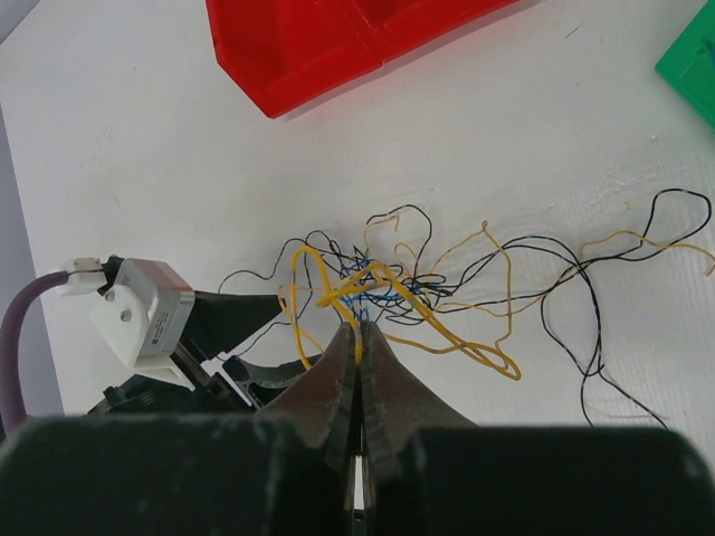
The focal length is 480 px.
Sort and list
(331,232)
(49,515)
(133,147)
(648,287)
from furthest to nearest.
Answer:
(133,147) > (331,232) > (648,287) > (49,515)

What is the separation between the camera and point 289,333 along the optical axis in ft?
1.58

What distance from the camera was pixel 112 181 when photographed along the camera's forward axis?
24.15 inches

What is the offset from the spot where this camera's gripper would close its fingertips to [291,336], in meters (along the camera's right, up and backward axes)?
(-0.067, -0.051, -0.331)

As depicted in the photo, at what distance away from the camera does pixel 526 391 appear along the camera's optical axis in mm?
365

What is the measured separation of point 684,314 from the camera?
0.31 metres

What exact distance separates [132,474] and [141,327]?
24.4 centimetres

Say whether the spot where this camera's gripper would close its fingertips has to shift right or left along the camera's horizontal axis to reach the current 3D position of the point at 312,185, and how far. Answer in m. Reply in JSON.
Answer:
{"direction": "left", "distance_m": 0.042}

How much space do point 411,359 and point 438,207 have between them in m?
0.13

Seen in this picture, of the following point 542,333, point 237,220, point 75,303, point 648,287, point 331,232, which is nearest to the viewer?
point 648,287

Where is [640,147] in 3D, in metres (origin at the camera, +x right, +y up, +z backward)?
(0.184, 0.079, -0.311)

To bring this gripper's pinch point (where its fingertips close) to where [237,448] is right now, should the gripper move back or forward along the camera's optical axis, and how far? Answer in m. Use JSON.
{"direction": "back", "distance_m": 0.119}

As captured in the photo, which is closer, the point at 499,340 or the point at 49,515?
the point at 49,515

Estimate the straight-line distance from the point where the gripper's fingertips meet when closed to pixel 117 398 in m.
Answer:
0.21

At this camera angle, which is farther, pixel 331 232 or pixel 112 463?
pixel 331 232

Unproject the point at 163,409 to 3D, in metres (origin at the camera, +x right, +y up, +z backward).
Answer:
(-0.120, -0.087, -0.293)

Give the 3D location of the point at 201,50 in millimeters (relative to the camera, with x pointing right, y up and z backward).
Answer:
(-168, 232, -510)

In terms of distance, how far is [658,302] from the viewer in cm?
31.4

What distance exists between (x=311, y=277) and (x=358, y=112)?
0.16 meters

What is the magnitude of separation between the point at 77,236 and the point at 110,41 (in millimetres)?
263

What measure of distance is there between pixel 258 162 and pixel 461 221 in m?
0.22

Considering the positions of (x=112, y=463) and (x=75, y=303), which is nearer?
(x=112, y=463)

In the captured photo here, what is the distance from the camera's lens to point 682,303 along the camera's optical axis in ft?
1.01

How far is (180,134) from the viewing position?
1.762 feet

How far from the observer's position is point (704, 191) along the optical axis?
29.6 centimetres

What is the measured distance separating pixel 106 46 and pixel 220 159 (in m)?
0.25

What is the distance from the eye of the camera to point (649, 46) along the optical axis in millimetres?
303
